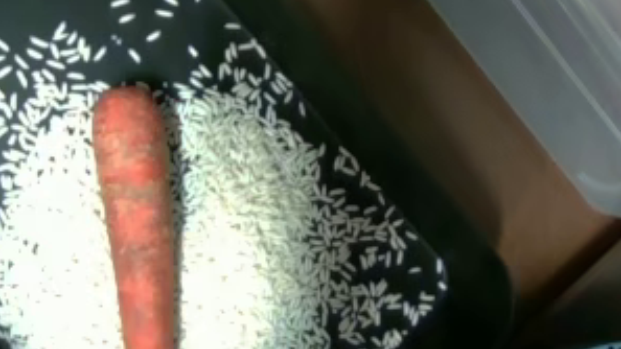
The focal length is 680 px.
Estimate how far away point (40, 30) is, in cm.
26.9
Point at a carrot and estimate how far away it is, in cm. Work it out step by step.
Pixel: (126, 126)
Edges: (112, 257), (174, 248)
Apparent size = sqrt((174 - 112)**2 + (257 - 248)**2) = 63 px
Actual size ~ 2.3 cm
Distance from the camera = focal length * actual size / apparent size = 680 * 2.3 / 63 = 24.8 cm
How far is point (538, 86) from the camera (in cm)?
28.1
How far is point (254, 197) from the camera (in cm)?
28.5
